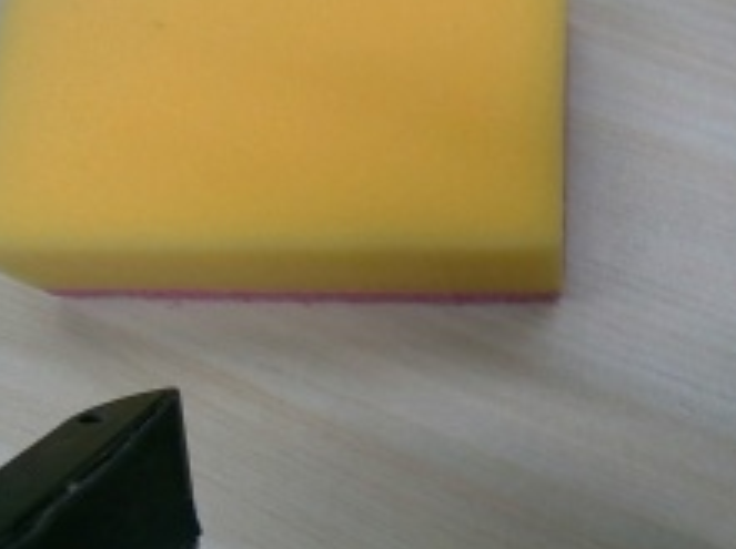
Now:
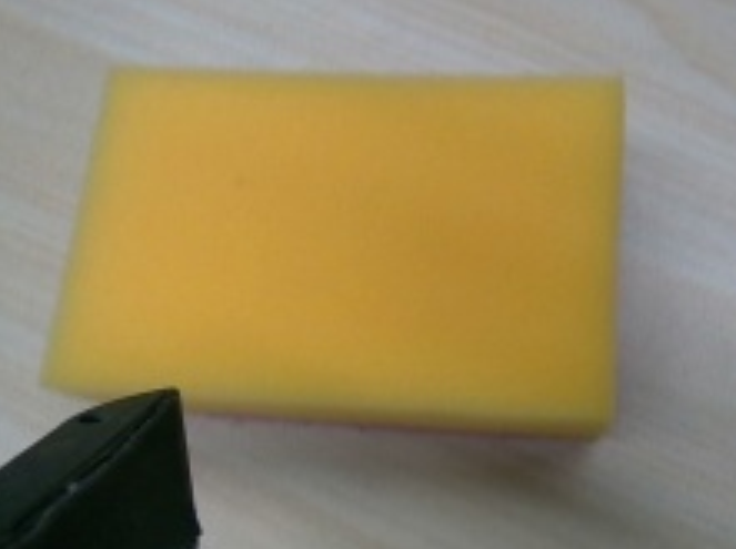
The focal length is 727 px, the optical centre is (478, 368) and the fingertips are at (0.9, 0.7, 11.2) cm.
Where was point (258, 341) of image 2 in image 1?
[180, 186]
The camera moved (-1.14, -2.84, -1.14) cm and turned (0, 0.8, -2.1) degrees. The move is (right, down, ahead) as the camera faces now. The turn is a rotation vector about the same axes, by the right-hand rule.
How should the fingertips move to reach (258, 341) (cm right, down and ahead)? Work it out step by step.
Same point in image 1: (180, 186)
Lens distortion: small
Corrected for the turn = (180, 186) rotated by (0, -0.8, 2.1) degrees = (175, 174)
Shift in y = 174 - 341 = -167 px
Pixels from centre = 174 - 368 = -194 px
Depth = (focal length * move down - pixels from centre * move ahead) / shift = (727 * (-2.84) - (-194) * (-1.14)) / (-167) = (-2064.68 - 221.16) / (-167) = -2285.84 / (-167) = 13.7 cm
Right of the camera = (x - centre x) * depth / focal length = (258 - 478) * 13.7 / 727 = -4.1 cm
Down from the camera = (y - centre y) * depth / focal length = (341 - 368) * 13.7 / 727 = -0.5 cm
Offset = (right, down, depth) - fingertips = (-4.1, -0.5, 13.7) - (0.9, 0.7, 11.2) = (-5.0, -1.2, 2.5) cm
Between the fingers? no
